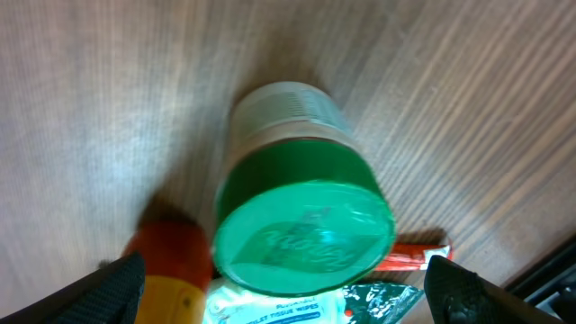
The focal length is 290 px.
**If the image is revealed gradually from the bottom up, which of the wipes pack at pixel (269,310) or the bottle at pixel (175,261) appears first?**
the wipes pack

**Treating the image as a 2D array with row 0 at the bottom, is the bottle at pixel (175,261) in a higher-numbered row than the wipes pack at pixel (269,310)?**
yes

**If a divider is placed between the bottle at pixel (175,261) and the wipes pack at pixel (269,310), on which side of it in the image does the wipes pack at pixel (269,310) end up, right or left?**
right

**In this frame rotated by 180 degrees, is the bottle at pixel (175,261) to the right or left of the wipes pack at pixel (269,310)?**
right

